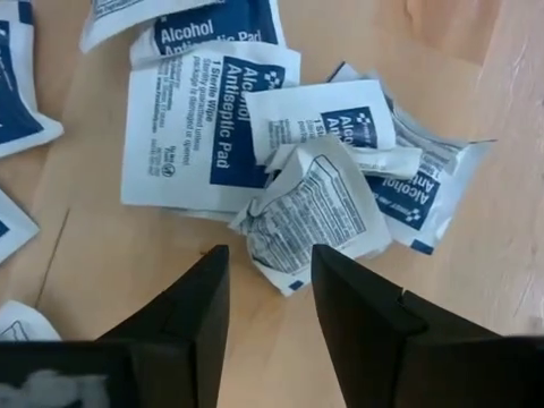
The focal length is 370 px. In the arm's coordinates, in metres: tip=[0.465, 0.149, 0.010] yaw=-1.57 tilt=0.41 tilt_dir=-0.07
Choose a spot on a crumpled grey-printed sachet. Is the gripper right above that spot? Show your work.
Crumpled grey-printed sachet: pixel (320, 215)
Where the gripper would land: (277, 264)
Error right in the image ~ 0.012 m
Error up in the image ~ 0.015 m
Image right, in the arm's axes = (cos(yaw), sin(yaw)) = (cos(-1.57), sin(-1.57)) = (0.001, -1.000)
Image up, in the arm's axes = (-sin(yaw), cos(yaw)) = (1.000, 0.001)
Move = error right * image right + error up * image up = 0.012 * (0.001, -1.000) + 0.015 * (1.000, 0.001) = (0.015, -0.012) m
New position = tip + move = (0.465, 0.149) + (0.015, -0.012) = (0.480, 0.137) m
Length of the move = sqrt(0.015**2 + (-0.012)**2) = 0.019 m
Lined up (within 0.02 m)? 0.019 < 0.02, so yes
